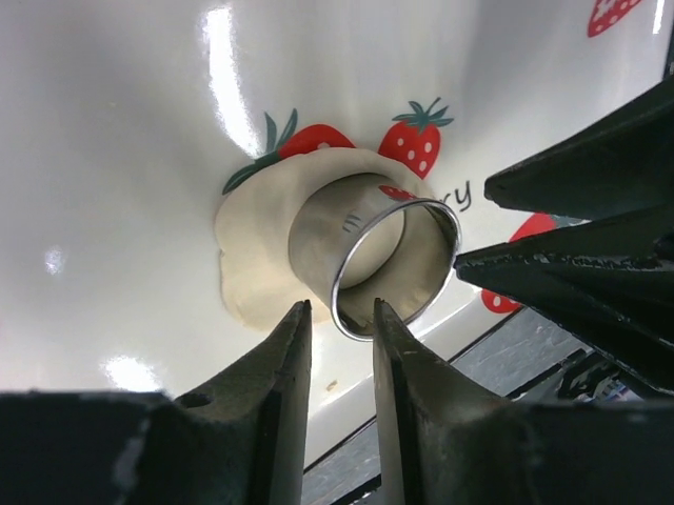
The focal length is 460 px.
Query: Depth-wise, which is further back, point [269, 233] or point [563, 155]?
[1] point [563, 155] [2] point [269, 233]
Result: [2] point [269, 233]
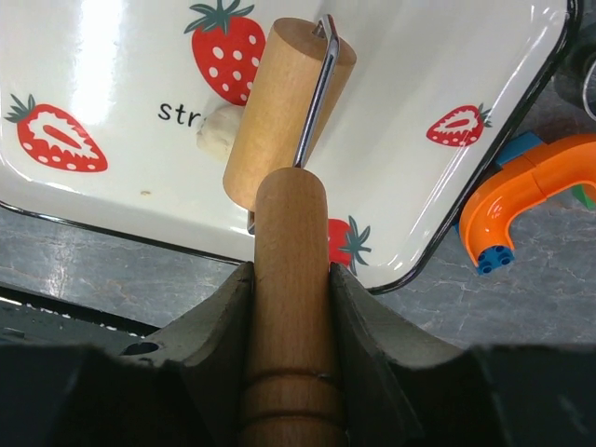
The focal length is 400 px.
Query: Depth-wise, which is further back, point [87, 264] or point [322, 380]?
[1] point [87, 264] [2] point [322, 380]
Result: [1] point [87, 264]
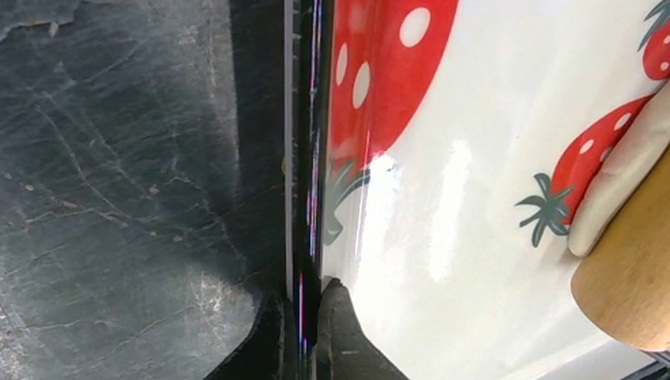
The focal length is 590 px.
Query: Depth-wise, which is further back, point [297, 270] or point [460, 275]?
[1] point [297, 270] [2] point [460, 275]
Result: [2] point [460, 275]
